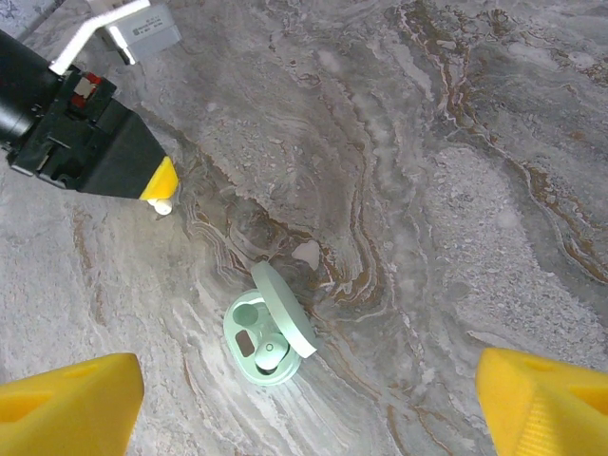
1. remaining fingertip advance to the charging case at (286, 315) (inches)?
3
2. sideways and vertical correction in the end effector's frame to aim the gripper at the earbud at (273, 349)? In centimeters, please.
2 to the left and 8 down
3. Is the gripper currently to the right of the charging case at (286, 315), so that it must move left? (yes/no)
Yes
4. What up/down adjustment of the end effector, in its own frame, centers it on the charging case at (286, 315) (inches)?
2 down
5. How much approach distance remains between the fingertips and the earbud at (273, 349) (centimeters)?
9
